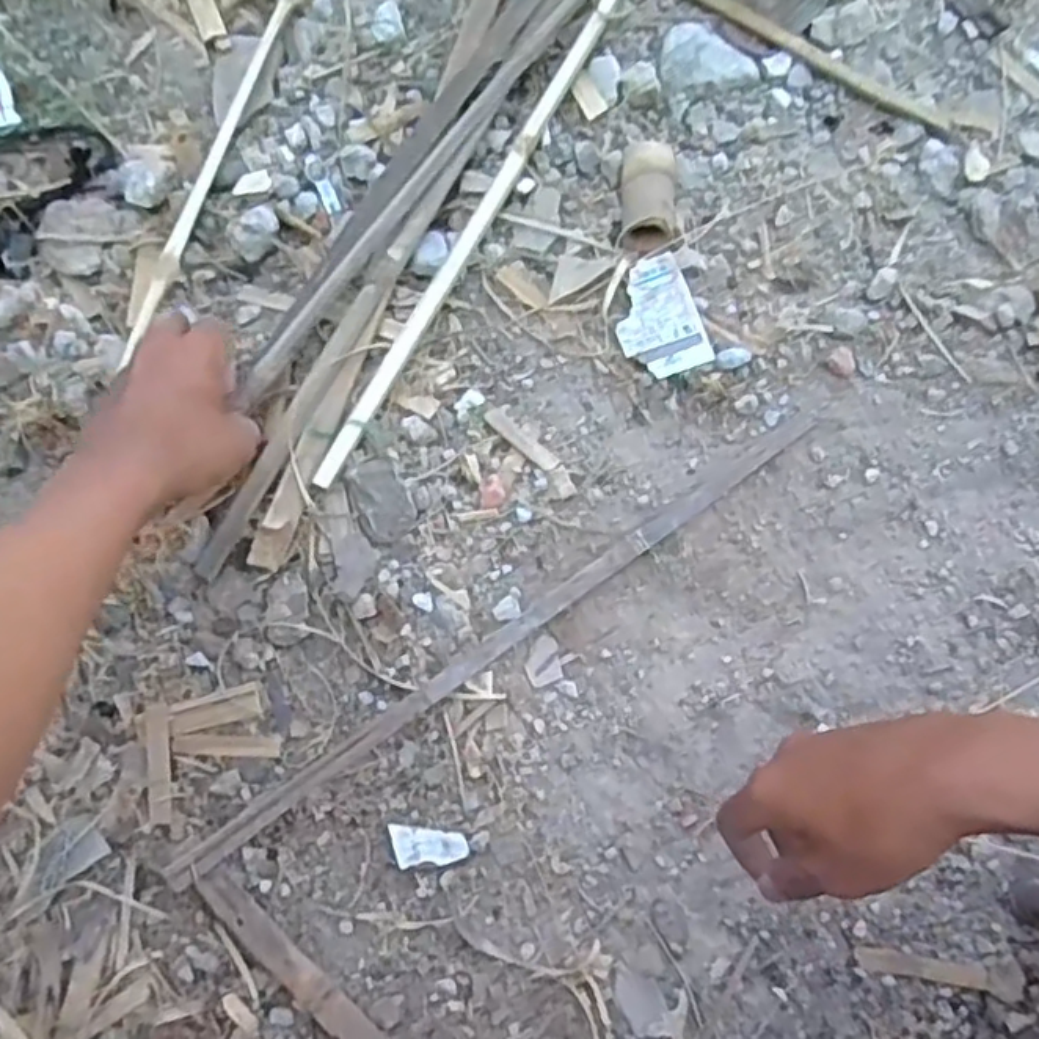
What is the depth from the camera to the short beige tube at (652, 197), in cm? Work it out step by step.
Edges: (647, 140), (646, 253)
True span across the line of sight ≈ 8.3 cm
Span in pixels = √((647 − 646)² + (253 − 140)²) = 113 px
Focal length ≈ 880 px
Depth = focal length × true span ÷ span in pixels = 880 × 8.3 ÷ 113 = 64.6 cm
